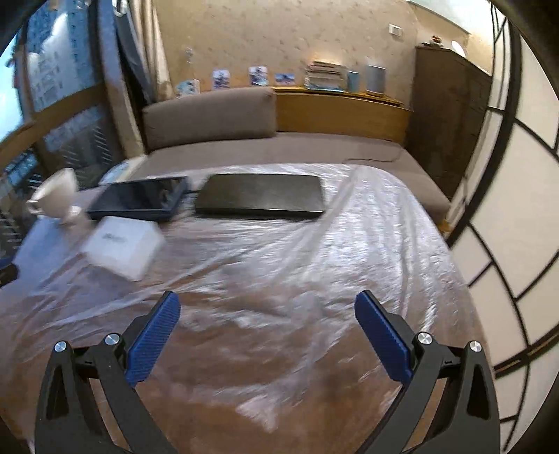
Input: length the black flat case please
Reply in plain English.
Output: Estimated 13.7 cm.
